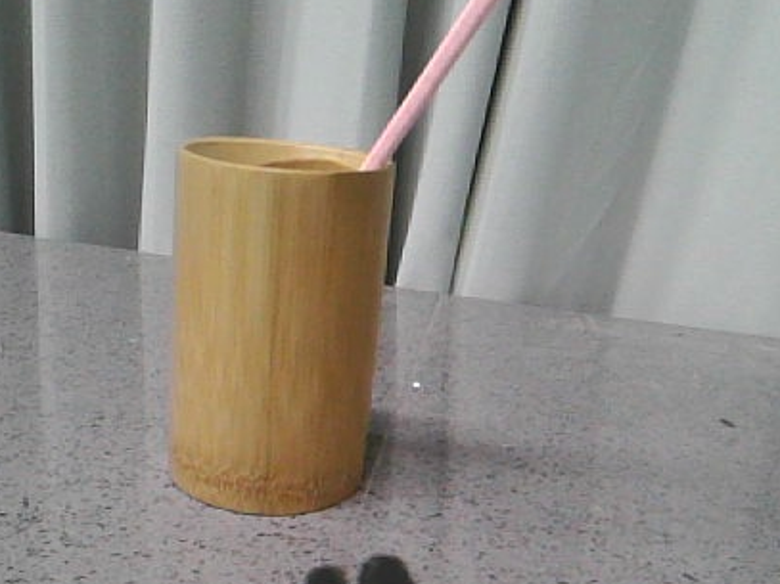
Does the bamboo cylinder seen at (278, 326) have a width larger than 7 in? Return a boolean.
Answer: False
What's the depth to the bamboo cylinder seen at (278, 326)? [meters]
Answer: 0.324 m
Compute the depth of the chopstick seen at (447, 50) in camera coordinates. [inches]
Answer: 12.5 in
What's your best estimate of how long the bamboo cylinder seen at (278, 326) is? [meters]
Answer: 0.148 m
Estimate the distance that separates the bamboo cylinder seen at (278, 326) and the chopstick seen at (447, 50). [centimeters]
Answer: 10.9 cm
